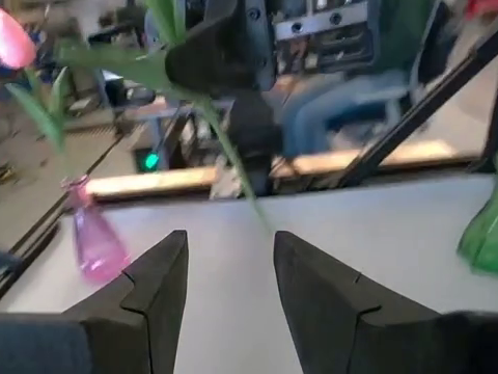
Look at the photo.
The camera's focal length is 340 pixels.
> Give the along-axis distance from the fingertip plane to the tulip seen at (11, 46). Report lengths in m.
about 0.221 m
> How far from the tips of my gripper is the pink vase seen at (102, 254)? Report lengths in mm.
about 383 mm
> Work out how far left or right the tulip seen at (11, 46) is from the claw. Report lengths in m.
left: 0.180 m
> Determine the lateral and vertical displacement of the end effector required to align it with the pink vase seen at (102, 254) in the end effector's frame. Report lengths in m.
left: 0.150 m, down: 0.182 m
